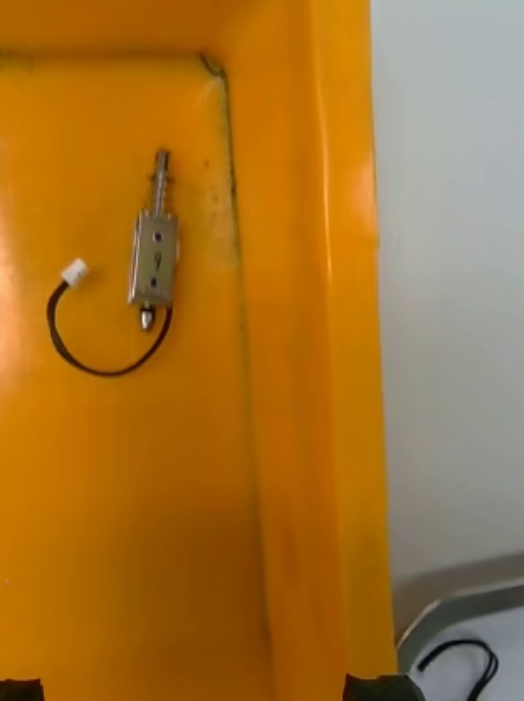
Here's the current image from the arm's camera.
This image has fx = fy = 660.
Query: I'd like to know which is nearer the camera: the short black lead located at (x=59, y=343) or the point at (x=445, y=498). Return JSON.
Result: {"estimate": "short black lead located at (x=59, y=343)"}
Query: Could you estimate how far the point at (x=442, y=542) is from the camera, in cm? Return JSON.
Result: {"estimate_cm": 28.2}
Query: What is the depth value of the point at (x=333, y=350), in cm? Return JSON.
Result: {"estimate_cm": 18.6}
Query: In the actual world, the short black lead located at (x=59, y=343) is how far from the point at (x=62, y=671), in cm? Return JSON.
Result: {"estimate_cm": 12.2}
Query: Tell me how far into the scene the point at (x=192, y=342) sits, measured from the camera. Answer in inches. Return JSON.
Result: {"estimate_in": 9.5}
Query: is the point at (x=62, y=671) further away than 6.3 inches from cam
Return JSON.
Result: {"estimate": true}
